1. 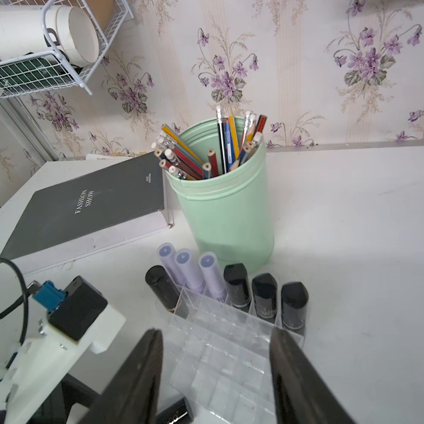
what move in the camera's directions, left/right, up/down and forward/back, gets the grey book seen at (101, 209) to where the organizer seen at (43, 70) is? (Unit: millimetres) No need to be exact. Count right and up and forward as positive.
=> -37, +168, -89
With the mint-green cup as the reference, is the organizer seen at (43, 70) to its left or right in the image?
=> left
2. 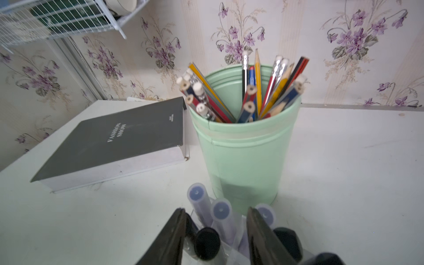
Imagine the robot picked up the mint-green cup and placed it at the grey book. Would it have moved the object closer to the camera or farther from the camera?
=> farther
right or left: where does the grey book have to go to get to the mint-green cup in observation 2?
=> right
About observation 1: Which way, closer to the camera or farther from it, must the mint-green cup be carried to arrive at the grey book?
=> farther
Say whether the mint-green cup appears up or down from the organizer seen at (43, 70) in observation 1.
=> down
